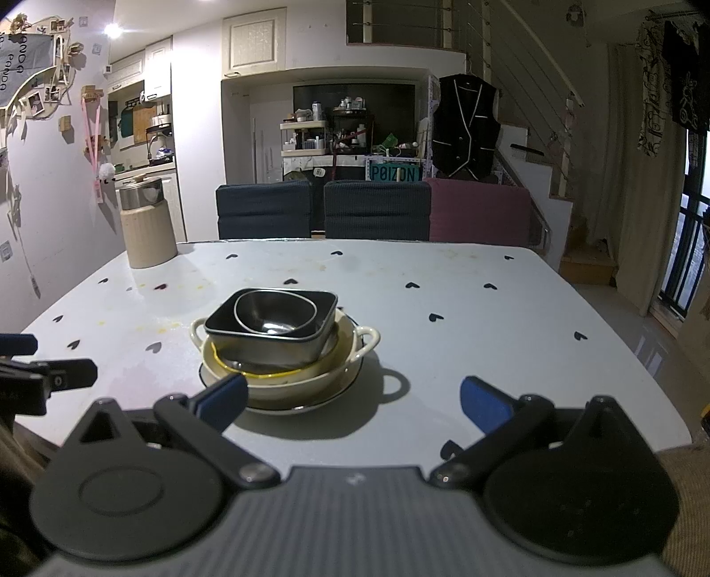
From this vantage point, how far off is the spot at x=465, y=207?
It's roughly 7 ft from the lens.
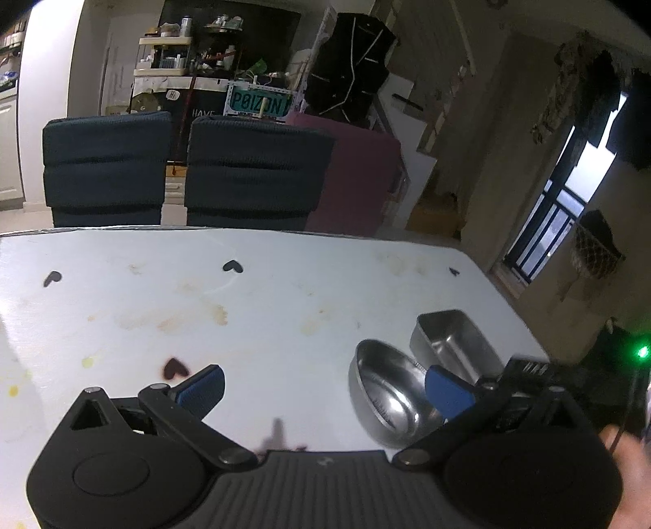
From this vantage point, how far off is the spot at x=352, y=169?
It's roughly 6 ft from the lens.
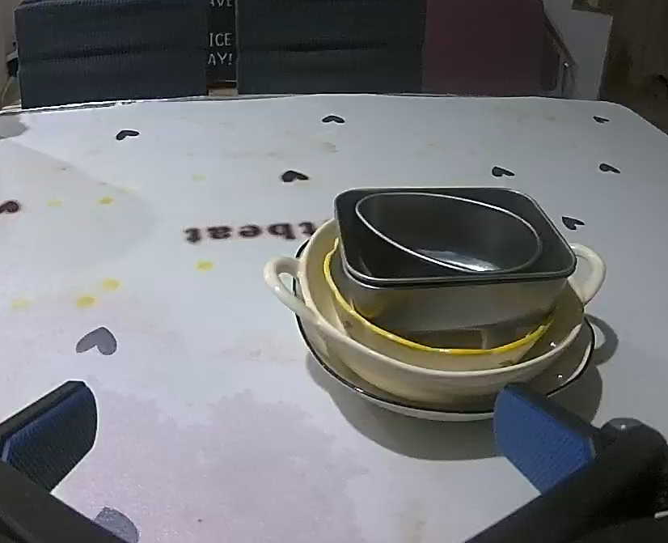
From this vantage point, how far off is the spot at x=636, y=105?
It's roughly 9 ft from the lens.
